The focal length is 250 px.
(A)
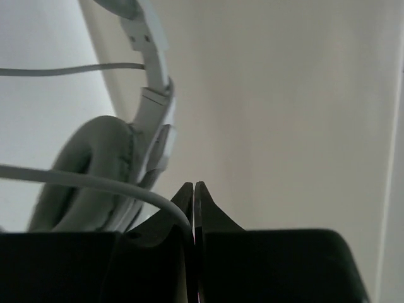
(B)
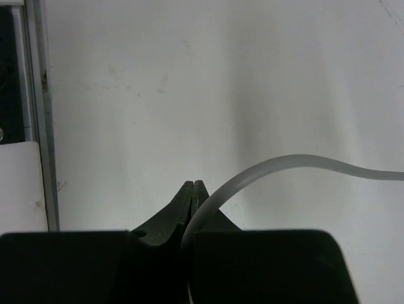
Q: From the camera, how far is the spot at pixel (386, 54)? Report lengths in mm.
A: The photo places the spot at pixel (386, 54) at a depth of 479mm.
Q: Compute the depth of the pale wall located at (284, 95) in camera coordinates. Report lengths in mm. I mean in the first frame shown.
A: From the lens, the pale wall located at (284, 95) is about 452mm away.
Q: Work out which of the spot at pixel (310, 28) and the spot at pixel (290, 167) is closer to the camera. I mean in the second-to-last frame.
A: The nearer to the camera, of the spot at pixel (310, 28) and the spot at pixel (290, 167), is the spot at pixel (310, 28).
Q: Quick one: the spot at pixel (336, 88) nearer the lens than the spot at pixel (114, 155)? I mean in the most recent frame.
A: no
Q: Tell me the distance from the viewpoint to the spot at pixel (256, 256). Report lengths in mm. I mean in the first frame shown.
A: The distance from the camera to the spot at pixel (256, 256) comes out to 31mm.
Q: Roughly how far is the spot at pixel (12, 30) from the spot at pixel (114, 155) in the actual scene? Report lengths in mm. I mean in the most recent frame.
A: In the real scene, the spot at pixel (12, 30) and the spot at pixel (114, 155) are separated by 232mm, point to point.
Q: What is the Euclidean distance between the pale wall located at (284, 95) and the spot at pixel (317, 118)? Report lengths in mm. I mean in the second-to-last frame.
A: Taking depth into account, the pale wall located at (284, 95) and the spot at pixel (317, 118) are 73mm apart.
